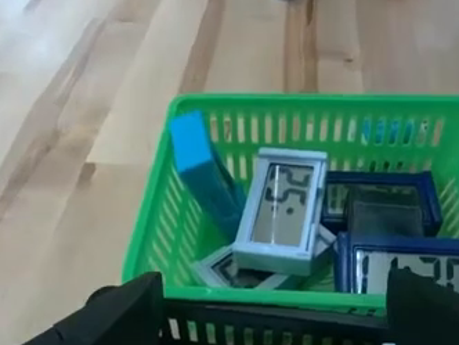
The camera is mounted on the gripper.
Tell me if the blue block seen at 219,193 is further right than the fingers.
No
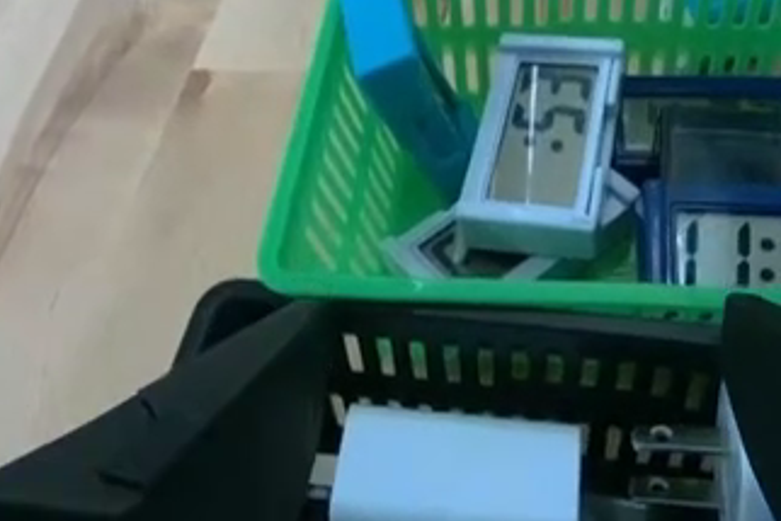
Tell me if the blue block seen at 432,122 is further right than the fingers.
No
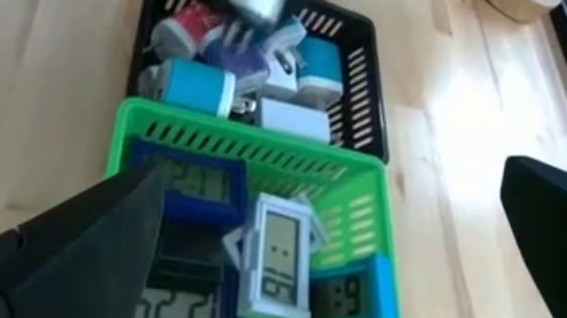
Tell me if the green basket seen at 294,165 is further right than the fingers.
No
